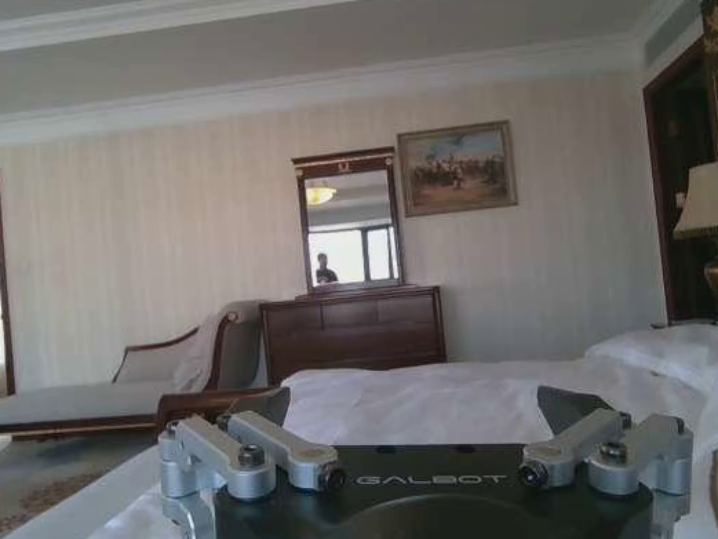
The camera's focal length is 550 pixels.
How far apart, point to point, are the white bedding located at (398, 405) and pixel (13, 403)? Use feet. Pixel (13, 403) lies at a distance from the white bedding located at (398, 405) of about 10.6 feet.
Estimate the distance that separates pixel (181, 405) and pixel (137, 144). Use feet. From pixel (181, 405) to pixel (137, 144) it is 9.0 feet.
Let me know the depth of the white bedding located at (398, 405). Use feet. The white bedding located at (398, 405) sits 4.2 feet from the camera.
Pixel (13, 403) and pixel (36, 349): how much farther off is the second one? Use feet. The depth offset of pixel (36, 349) relative to pixel (13, 403) is 2.2 feet.
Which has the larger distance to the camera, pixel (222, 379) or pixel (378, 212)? Comparing pixel (378, 212) and pixel (222, 379), the more distant object is pixel (378, 212).
